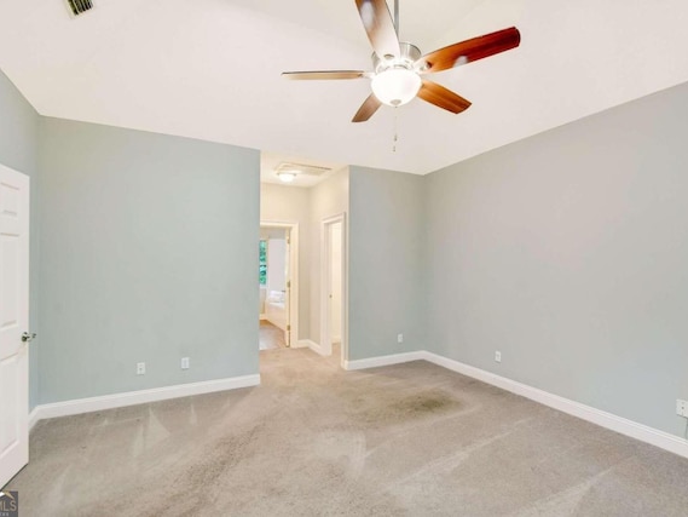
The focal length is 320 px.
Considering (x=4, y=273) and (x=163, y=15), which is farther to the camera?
(x=163, y=15)

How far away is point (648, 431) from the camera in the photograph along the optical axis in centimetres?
280

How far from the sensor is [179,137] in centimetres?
346

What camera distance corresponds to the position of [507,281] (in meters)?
3.95

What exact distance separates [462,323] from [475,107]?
8.78ft

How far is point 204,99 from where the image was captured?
3158 millimetres

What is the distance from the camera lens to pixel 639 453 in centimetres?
264

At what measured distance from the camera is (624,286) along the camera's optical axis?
2.98 metres

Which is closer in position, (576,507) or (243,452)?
(576,507)

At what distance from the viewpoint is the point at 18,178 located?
2.13 metres

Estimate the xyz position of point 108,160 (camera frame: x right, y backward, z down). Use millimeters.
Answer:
(-2381, -3150, -985)

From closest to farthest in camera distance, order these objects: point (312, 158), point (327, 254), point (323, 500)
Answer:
point (323, 500)
point (312, 158)
point (327, 254)

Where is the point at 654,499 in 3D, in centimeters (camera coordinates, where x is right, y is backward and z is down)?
(193, -213, 150)

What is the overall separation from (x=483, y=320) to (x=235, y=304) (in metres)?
3.08

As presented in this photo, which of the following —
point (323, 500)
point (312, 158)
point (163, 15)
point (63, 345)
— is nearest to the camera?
point (323, 500)

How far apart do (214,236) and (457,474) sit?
317 centimetres

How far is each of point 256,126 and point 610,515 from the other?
4.22m

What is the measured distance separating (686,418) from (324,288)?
391 centimetres

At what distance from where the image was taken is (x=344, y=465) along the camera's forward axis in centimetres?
237

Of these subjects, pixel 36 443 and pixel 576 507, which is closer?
pixel 576 507

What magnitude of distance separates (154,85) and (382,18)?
2.39 meters

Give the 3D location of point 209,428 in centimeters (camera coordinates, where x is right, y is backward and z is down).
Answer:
(-121, -285, 152)

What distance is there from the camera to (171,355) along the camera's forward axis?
3416 millimetres
